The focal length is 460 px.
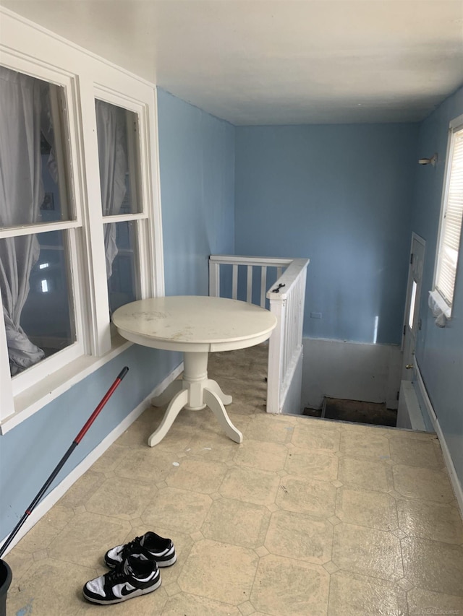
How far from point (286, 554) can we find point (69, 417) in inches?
46.8

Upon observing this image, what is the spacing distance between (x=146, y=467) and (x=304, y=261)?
2.31 m

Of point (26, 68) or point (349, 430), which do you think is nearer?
point (26, 68)

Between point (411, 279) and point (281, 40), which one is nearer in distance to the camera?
point (281, 40)

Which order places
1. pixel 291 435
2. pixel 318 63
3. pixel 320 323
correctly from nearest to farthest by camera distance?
pixel 318 63
pixel 291 435
pixel 320 323

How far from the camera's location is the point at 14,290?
1966 millimetres

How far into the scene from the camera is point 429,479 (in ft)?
7.80

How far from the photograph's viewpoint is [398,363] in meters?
4.89

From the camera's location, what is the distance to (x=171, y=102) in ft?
10.5

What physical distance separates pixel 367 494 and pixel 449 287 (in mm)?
1440

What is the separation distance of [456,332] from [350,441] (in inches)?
34.6

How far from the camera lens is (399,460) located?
255 centimetres

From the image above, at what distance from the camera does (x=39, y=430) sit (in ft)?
6.72

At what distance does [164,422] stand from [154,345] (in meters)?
0.57

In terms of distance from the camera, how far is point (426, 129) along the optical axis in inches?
160

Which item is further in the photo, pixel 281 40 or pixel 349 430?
pixel 349 430

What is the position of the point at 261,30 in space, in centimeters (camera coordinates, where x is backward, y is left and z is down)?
(-183, -12, -112)

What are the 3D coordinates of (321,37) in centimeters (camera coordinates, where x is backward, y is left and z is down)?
(-193, -38, -114)

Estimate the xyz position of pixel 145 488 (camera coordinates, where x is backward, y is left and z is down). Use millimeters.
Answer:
(-2301, 431, 910)

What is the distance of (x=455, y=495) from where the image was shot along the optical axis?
2.24 meters

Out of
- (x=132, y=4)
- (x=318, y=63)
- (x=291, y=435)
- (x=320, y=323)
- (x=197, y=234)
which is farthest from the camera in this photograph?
(x=320, y=323)

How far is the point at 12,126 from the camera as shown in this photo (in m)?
1.91

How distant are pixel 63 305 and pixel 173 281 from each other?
3.88 feet
